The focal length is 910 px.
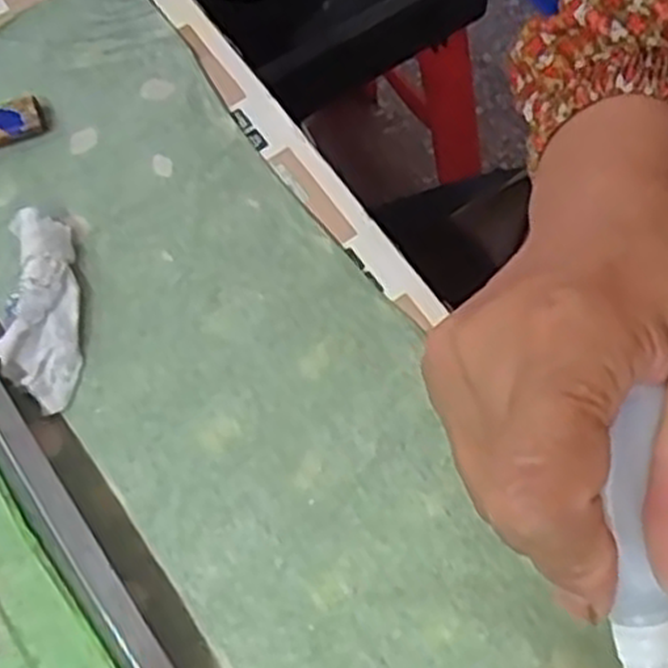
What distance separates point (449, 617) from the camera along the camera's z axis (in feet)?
1.119

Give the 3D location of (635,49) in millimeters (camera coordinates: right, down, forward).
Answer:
(101, -95, 296)

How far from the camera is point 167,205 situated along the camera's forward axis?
1.400 ft

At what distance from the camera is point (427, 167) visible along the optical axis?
1.346 m

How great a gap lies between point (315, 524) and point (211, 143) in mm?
190

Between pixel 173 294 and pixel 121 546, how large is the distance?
0.365 feet

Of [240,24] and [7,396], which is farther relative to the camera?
[240,24]

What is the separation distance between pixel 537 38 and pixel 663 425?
0.171 metres

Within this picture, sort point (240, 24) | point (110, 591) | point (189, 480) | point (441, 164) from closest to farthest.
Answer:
point (110, 591)
point (189, 480)
point (240, 24)
point (441, 164)

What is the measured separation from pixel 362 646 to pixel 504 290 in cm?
16.8

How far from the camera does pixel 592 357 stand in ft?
0.675

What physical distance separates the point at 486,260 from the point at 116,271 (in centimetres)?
22.0

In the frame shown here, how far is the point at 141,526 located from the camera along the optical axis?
1.205 ft

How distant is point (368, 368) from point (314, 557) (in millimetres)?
81

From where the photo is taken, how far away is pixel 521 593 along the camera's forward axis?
34.2 centimetres

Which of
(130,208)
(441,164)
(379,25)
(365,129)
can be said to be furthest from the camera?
(365,129)

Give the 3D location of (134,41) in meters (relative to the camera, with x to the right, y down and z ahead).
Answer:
(-0.101, -0.149, 0.464)

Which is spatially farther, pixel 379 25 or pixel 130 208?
pixel 379 25

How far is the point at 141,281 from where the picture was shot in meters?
0.413

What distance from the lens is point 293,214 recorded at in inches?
16.41

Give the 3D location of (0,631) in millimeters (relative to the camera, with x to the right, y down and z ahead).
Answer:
(-124, 111, 350)

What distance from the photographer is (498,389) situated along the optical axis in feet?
0.728
